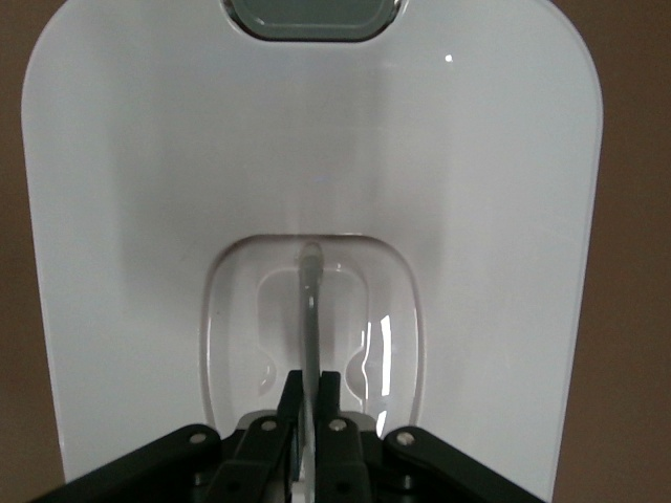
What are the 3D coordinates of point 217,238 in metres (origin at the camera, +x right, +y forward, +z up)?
(-0.050, 0.168, 0.007)

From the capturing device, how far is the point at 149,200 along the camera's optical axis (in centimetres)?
16.3

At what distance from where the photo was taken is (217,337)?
0.177 meters

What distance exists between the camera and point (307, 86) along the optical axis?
0.150 m

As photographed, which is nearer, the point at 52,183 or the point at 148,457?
the point at 148,457

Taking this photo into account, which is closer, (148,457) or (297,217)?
(148,457)

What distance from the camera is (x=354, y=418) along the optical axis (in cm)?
13.3

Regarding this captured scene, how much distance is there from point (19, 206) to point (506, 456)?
0.253 m

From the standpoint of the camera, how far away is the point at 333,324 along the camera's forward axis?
0.563 feet

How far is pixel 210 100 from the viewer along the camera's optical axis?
15.3 centimetres

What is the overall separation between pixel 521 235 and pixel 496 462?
10.7cm

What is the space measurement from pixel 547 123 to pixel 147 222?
0.165 metres

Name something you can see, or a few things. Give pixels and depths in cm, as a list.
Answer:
- thin upright bar (310, 304): 16.5 cm

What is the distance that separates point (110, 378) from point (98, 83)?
127mm

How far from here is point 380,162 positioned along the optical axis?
158mm

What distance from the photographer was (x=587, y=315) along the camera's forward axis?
19.7 cm

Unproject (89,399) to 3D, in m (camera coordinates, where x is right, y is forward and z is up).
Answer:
(-0.117, 0.189, -0.068)

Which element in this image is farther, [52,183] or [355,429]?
[52,183]
